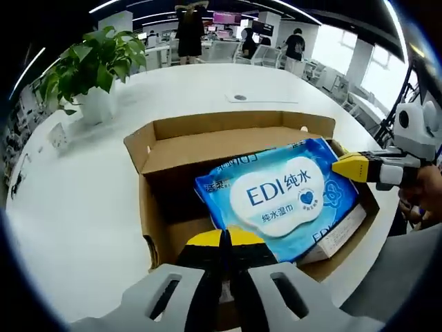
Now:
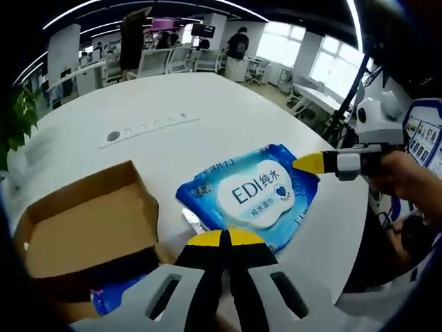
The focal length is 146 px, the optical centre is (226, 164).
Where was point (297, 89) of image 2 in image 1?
[351, 97]
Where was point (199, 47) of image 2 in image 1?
[260, 44]
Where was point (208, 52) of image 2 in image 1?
[268, 50]
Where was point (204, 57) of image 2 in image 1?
[265, 54]
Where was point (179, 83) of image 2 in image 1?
[267, 74]
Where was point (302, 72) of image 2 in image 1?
[355, 81]
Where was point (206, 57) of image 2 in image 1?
[267, 55]
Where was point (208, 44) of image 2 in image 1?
[269, 42]
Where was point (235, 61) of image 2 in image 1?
[294, 62]
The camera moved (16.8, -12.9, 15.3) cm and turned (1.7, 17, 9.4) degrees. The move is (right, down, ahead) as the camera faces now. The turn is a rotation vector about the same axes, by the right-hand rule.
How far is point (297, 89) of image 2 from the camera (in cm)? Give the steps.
Same point in image 1: (351, 97)
Lens distortion: too large to triangulate
Depth: about 173.0 cm
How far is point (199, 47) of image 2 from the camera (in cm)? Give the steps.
Same point in image 1: (260, 44)
Lens distortion: too large to triangulate
Depth: about 223.2 cm
